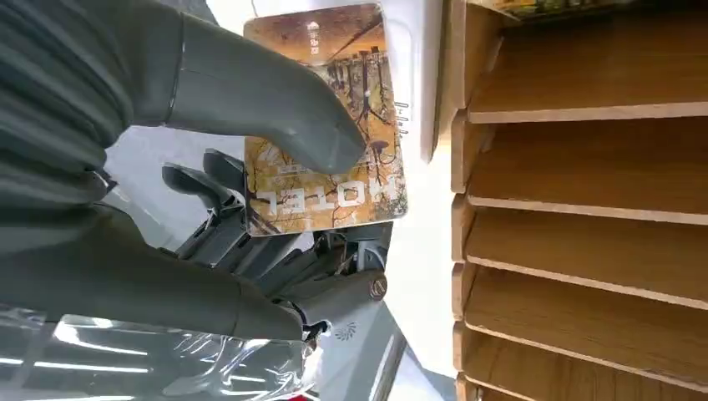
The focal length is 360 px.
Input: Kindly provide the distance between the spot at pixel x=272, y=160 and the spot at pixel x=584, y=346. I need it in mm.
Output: 114 mm.
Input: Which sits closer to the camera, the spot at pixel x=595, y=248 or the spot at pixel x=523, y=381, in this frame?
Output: The spot at pixel x=595, y=248.
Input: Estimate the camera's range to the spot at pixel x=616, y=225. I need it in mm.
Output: 107 mm.
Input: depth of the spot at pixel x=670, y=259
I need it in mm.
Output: 95 mm.
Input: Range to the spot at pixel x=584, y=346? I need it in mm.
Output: 109 mm.
